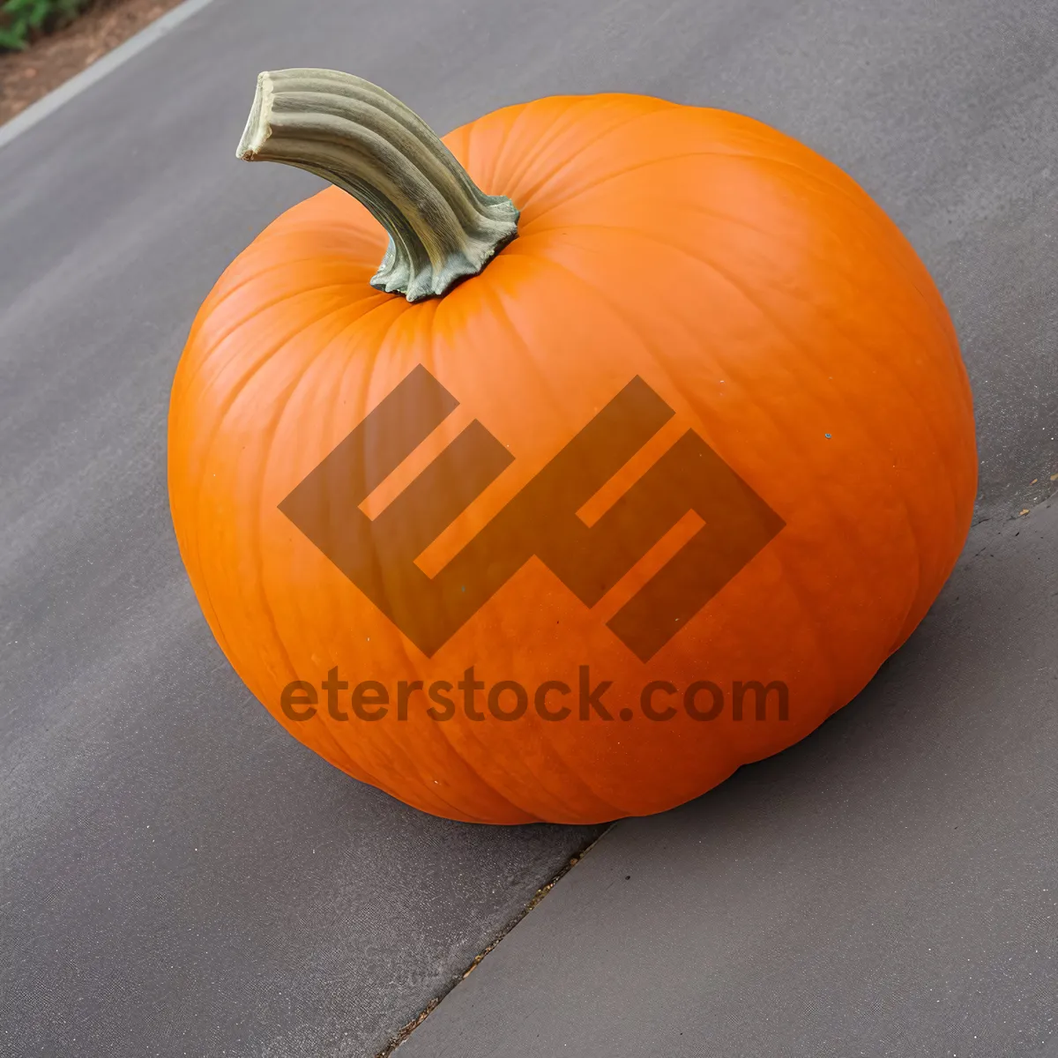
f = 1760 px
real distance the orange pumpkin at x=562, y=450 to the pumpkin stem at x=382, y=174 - 11.8 centimeters.
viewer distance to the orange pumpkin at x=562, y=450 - 59.3 centimeters.
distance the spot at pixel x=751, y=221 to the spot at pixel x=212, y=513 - 22.1 centimeters.
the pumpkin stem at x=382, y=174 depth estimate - 61.5 centimeters.
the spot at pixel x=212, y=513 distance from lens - 64.4 centimeters.
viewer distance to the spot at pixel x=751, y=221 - 61.6 centimeters.
